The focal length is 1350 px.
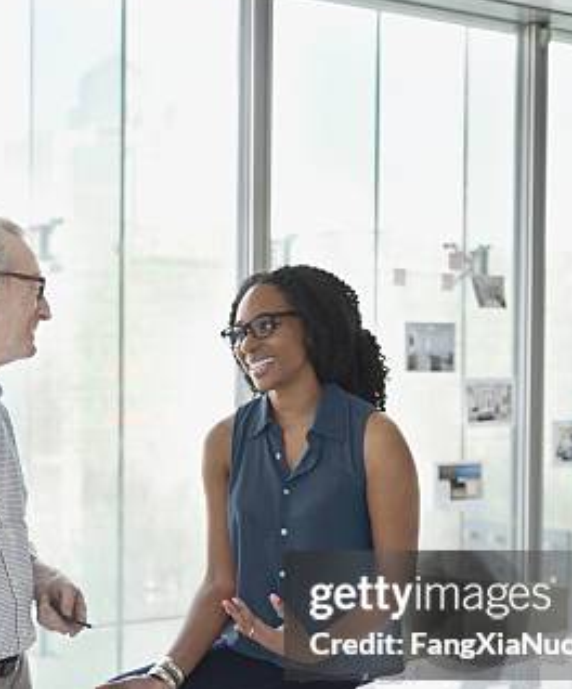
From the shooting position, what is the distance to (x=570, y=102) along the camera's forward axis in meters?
5.03

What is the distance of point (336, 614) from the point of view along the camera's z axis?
2.75 metres

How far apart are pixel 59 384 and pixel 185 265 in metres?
0.55

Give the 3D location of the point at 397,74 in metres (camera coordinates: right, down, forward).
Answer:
(0.38, -0.91, 4.59)

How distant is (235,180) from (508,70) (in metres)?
1.25

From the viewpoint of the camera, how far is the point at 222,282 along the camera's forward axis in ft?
13.8

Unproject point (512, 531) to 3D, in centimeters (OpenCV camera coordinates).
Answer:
(83, 69, 494)

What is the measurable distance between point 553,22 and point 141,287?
1.88m

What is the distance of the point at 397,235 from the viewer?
4.61 metres

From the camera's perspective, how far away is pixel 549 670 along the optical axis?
121 inches

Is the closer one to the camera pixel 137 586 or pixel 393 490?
pixel 393 490

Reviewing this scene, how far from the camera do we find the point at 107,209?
399cm

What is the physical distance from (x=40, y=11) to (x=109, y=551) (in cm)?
158

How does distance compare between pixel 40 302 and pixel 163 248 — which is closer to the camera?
pixel 40 302

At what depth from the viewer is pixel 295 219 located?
4.35m

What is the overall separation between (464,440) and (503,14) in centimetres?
150

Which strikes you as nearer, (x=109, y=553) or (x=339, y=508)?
(x=339, y=508)

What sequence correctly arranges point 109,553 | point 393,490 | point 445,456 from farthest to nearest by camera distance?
point 445,456 → point 109,553 → point 393,490

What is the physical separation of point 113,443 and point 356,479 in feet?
4.75

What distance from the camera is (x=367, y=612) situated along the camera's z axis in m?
2.80

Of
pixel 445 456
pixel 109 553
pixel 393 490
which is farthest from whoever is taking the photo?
pixel 445 456

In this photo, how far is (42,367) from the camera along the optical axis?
12.8 ft

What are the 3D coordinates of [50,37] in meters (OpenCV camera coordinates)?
(-0.67, -0.87, 3.87)
